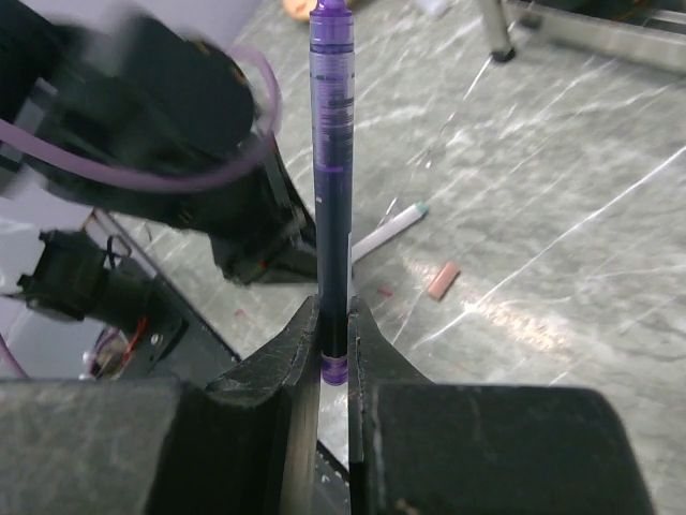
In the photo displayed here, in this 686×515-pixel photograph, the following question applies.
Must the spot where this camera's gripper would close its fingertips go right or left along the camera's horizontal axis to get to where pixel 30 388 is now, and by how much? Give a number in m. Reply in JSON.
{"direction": "left", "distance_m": 0.021}

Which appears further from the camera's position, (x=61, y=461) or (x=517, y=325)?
(x=517, y=325)

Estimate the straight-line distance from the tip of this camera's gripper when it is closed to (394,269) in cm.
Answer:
22.5

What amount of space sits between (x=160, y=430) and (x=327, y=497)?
1.074 ft

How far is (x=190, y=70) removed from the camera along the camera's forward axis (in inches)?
6.91

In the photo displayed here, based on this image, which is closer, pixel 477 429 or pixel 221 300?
pixel 477 429

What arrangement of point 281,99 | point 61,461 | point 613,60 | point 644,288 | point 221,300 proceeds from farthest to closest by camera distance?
point 281,99 > point 221,300 > point 613,60 > point 644,288 > point 61,461

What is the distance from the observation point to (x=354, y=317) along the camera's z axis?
0.394 feet

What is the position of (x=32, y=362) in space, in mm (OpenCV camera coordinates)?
(-479, 160, 626)

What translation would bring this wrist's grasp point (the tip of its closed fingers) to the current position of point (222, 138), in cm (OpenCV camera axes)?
(-5.1, -6.9, 3.4)

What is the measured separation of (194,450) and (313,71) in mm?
79

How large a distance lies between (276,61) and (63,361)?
20.73 inches

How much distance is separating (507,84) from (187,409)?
1.404 feet

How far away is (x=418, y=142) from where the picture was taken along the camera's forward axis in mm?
418

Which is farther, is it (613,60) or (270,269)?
(613,60)

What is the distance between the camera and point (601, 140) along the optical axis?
0.323m

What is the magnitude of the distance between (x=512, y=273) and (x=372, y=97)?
0.898 ft

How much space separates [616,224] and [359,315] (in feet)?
0.836

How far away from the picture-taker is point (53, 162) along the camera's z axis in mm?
185

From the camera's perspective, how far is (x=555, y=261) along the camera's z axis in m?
0.304

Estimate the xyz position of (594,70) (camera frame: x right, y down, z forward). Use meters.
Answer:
(0.205, -0.156, 0.352)

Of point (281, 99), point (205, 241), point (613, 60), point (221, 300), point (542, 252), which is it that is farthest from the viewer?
point (281, 99)

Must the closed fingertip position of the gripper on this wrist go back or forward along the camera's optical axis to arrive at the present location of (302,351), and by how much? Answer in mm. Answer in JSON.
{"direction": "back", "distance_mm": 55}

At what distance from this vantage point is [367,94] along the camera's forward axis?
0.488 m

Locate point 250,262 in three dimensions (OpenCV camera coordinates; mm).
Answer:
(-69, 5, 289)

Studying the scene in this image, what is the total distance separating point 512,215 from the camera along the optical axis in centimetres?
33.5

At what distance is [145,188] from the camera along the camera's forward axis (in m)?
0.201
